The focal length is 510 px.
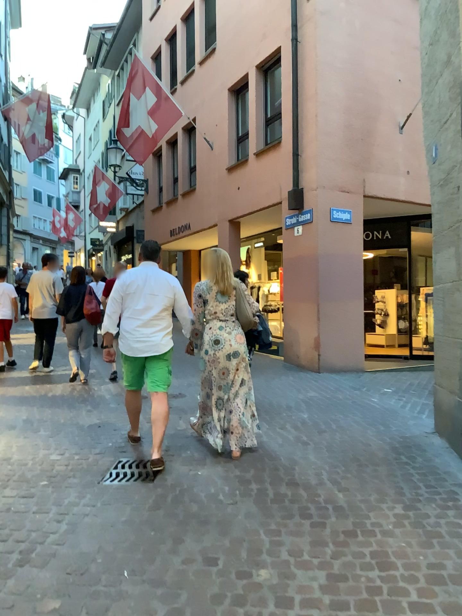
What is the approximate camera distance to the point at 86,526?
2.91 metres

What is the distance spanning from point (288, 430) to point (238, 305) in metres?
1.32

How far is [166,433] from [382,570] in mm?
2632

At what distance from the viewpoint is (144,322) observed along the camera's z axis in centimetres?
397

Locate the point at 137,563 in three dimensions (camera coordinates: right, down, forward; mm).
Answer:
(-455, 1284, 2518)

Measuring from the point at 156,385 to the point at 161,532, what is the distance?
1.33m

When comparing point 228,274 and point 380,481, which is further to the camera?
point 228,274

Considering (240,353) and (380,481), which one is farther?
(240,353)

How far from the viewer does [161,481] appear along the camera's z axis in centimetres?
356

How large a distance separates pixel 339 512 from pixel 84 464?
6.46 feet

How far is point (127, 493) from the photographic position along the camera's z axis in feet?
11.0

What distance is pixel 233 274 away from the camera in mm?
4238

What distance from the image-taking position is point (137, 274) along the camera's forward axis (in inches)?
160

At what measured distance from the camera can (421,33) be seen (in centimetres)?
428

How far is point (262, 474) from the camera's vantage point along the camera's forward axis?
366 centimetres

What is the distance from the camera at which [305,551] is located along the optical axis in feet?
8.48

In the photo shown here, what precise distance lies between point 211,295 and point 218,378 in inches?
26.1

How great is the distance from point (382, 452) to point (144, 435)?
188 centimetres

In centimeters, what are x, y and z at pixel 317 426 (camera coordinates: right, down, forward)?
(81, 116, 477)

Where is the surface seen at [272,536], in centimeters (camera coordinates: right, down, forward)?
(22, 126, 274)
